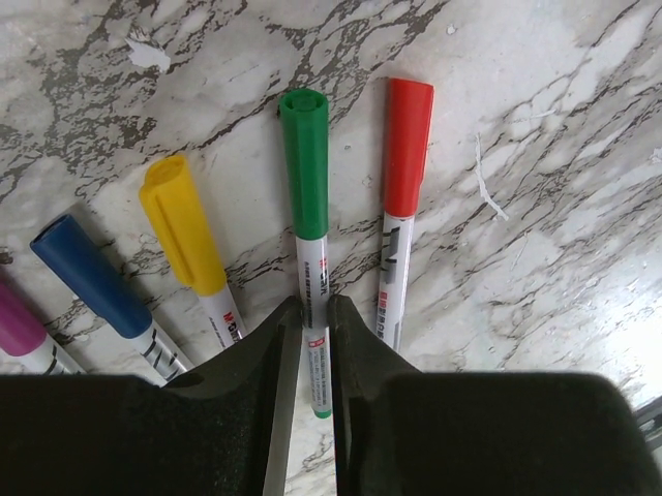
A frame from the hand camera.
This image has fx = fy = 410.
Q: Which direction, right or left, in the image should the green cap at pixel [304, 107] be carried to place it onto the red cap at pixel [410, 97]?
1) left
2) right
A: 2) right
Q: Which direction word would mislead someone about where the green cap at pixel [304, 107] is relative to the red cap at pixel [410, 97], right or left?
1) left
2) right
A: 2) right
